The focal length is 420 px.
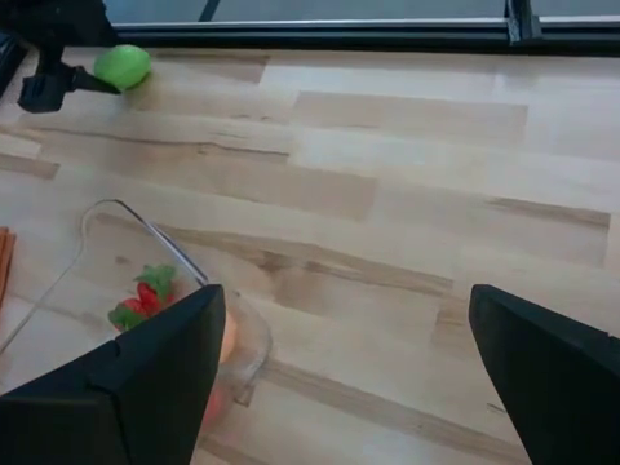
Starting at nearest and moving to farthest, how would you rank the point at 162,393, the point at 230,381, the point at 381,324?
the point at 162,393 < the point at 381,324 < the point at 230,381

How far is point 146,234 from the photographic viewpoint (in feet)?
1.477

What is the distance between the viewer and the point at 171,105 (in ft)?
1.665

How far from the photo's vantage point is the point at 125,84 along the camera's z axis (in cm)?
52.9

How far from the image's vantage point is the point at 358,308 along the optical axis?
1.130 ft

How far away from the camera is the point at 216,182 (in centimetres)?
44.2

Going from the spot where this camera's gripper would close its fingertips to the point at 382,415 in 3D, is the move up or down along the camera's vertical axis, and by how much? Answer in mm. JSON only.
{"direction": "down", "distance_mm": 118}

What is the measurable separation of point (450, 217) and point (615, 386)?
29.3 cm

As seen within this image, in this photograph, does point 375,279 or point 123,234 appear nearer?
point 375,279

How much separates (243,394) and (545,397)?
31.1cm

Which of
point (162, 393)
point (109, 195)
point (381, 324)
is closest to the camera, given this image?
point (162, 393)

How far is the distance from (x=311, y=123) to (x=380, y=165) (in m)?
0.091

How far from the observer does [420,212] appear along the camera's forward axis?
1.163ft

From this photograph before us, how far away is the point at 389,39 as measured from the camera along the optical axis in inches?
16.21

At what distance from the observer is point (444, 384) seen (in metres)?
0.302

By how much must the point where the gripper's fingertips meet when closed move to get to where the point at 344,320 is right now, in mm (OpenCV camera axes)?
(15, 54, 236)

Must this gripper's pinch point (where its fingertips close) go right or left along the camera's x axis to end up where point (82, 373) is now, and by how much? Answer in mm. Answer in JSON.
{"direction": "left", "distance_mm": 47}

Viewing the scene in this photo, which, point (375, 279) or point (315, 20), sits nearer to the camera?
point (375, 279)

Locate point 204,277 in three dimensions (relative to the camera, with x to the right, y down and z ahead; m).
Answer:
(-0.101, 0.043, 0.407)

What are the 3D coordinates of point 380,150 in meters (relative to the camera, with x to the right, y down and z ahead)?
(0.065, -0.076, 0.388)

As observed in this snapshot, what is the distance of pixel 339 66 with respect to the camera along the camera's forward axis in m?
0.439

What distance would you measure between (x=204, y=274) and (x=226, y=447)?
0.153 m

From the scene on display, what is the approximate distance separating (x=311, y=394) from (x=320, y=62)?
0.332m

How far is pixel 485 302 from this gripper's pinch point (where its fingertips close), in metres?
0.030

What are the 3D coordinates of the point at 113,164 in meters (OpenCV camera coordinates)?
(-0.235, -0.081, 0.506)

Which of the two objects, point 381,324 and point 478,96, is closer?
point 381,324

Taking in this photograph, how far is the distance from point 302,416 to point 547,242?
231mm
